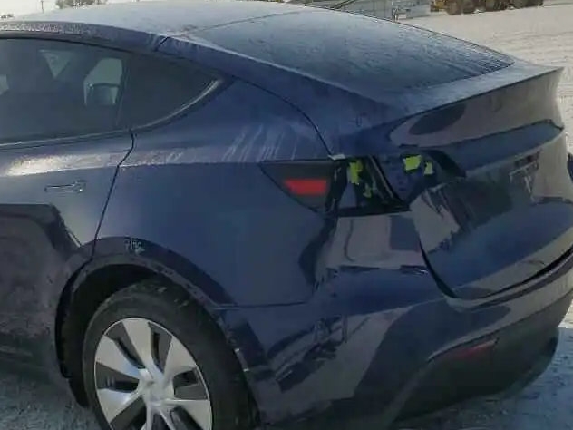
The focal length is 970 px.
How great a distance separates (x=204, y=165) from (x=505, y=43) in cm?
2060

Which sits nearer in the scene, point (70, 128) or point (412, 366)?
point (412, 366)

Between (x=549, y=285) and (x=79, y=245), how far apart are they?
5.27 ft

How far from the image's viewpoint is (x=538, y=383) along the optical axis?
13.3 feet

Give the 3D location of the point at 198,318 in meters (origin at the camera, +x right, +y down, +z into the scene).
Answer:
(-0.29, 0.33, 3.12)

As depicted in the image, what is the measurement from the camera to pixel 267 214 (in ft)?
9.78

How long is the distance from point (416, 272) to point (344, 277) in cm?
21

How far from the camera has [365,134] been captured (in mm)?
2942

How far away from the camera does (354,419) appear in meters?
3.01

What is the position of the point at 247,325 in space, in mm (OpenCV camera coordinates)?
(-120, 341, 3015)

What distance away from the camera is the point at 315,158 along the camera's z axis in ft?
9.64

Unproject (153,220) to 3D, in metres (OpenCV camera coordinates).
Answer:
(-0.44, 0.02, 3.17)

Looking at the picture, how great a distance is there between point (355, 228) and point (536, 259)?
732 mm

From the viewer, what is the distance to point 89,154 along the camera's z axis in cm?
344

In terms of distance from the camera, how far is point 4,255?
12.0 feet

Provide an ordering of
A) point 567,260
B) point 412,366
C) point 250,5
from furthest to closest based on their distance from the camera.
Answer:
point 250,5, point 567,260, point 412,366

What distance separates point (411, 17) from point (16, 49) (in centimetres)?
5097

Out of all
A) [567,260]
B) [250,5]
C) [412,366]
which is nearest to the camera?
[412,366]

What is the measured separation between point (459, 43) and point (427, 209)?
122 centimetres

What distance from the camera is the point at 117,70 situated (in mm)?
3519

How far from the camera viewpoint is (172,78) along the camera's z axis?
3363 mm

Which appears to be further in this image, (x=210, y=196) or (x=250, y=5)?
(x=250, y=5)
